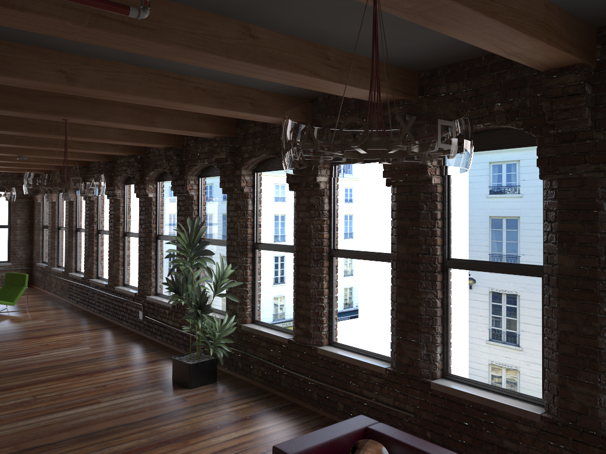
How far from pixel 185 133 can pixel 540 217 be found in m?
4.26

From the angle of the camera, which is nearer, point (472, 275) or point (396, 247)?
point (472, 275)

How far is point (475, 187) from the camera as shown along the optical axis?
14.6 feet

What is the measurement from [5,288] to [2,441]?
294 inches

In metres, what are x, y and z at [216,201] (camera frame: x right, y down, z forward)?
(-1.27, -0.02, 7.68)

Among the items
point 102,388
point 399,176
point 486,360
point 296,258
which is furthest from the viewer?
point 102,388

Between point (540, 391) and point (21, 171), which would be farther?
point (21, 171)

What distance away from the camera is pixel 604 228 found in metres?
3.52

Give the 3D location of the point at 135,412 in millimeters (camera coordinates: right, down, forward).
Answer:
(-1781, 2234, 5584)

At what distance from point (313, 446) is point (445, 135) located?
8.10 feet

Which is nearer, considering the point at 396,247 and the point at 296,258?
the point at 396,247

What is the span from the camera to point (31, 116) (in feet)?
17.8

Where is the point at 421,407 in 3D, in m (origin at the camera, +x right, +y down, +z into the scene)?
(1.04, 1.80, 4.62)

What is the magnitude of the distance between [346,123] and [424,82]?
2.96m

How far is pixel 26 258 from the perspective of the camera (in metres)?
14.9

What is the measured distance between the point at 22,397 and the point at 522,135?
5969 millimetres

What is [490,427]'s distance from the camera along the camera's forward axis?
4095 mm

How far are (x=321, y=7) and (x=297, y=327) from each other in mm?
3751

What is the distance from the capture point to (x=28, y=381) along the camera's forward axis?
21.6 feet

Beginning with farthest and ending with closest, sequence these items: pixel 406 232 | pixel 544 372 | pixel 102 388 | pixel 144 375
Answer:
pixel 144 375 → pixel 102 388 → pixel 406 232 → pixel 544 372

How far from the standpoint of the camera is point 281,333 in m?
6.28

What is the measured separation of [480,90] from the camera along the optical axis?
4174 mm

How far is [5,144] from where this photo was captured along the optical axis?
7.75 metres
